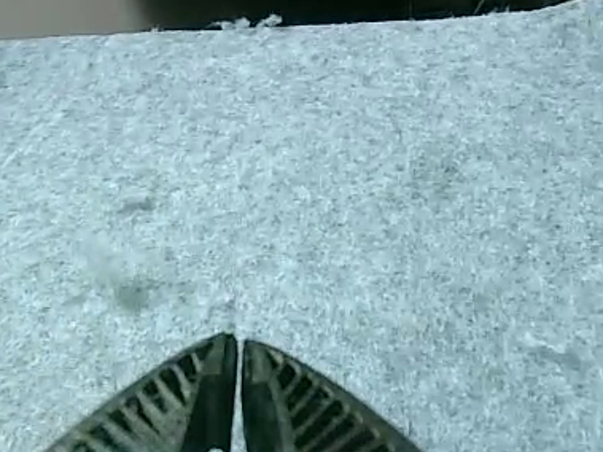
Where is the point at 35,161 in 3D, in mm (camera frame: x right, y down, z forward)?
(-127, -31, 341)

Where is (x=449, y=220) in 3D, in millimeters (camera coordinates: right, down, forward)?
(57, -2, 276)

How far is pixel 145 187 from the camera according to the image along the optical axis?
31.6 centimetres

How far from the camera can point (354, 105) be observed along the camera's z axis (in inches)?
13.30

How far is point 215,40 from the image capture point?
1.305 ft

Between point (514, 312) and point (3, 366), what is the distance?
0.587ft

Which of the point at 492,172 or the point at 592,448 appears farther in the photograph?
the point at 492,172

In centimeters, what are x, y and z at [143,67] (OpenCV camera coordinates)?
(-8.5, -8.6, 38.7)

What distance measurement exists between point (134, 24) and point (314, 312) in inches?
33.87

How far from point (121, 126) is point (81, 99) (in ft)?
0.126

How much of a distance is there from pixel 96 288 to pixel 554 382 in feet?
0.551

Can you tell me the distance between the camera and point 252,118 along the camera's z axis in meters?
0.341

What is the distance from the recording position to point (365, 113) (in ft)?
1.091

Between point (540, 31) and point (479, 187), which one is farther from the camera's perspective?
point (540, 31)

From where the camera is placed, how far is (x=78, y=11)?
879mm

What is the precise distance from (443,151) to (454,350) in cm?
10.2

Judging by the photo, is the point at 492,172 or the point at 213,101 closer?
the point at 492,172

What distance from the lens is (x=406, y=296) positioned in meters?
0.253

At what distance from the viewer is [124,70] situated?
0.389 m

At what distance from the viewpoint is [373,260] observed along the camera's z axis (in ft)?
0.877

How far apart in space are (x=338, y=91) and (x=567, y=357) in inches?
6.90

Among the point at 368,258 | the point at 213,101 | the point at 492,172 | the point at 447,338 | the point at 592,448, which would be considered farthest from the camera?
the point at 213,101

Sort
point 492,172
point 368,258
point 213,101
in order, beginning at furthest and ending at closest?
point 213,101
point 492,172
point 368,258
